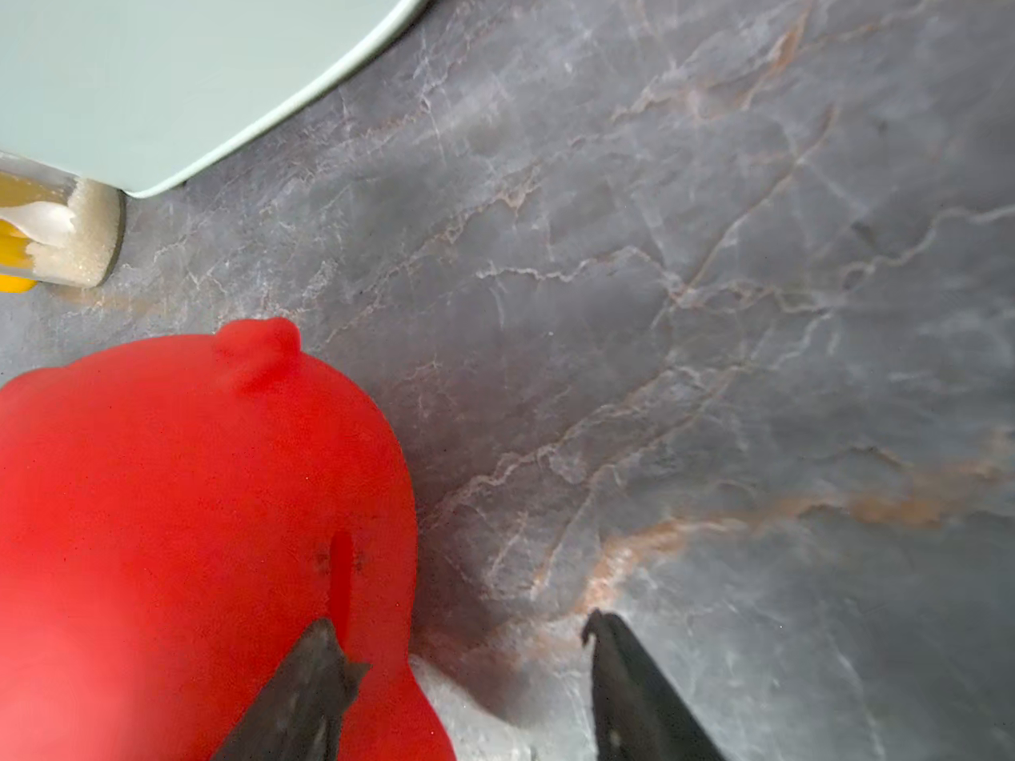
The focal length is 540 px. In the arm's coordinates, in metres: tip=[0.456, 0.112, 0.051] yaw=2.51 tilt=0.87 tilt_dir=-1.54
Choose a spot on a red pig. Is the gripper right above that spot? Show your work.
Red pig: at (149, 565)
Going straight down, the gripper lands at: (572, 589)
Error right in the image: about -0.037 m
Error up in the image: about 0.014 m
Image right, in the arm's axes = (cos(yaw), sin(yaw)) = (cos(2.51), sin(2.51)) = (-0.807, 0.590)
Image up, in the arm's axes = (-sin(yaw), cos(yaw)) = (-0.590, -0.807)
Move = error right * image right + error up * image up = -0.037 * (-0.807, 0.590) + 0.014 * (-0.590, -0.807) = (0.022, -0.033) m
Target = tip + move = (0.456, 0.112) + (0.022, -0.033) = (0.478, 0.079) m
Length of the move = sqrt(0.022^2 + (-0.033)^2) = 0.040 m
Lined up (within 0.02 m)? 0.040 >= 0.02, so no
